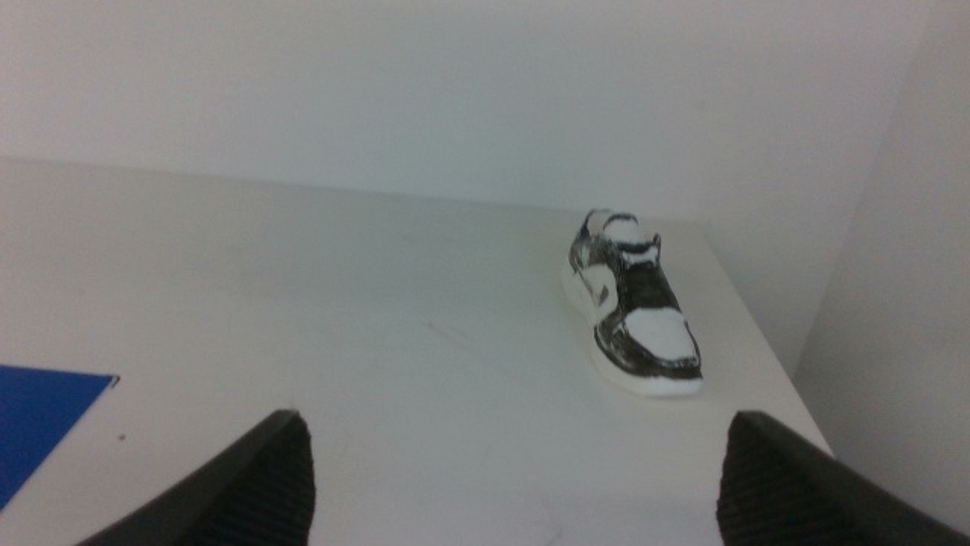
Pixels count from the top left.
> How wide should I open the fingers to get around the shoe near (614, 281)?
Best guess: 2.3 inches.
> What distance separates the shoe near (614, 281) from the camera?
About 17.0 inches.
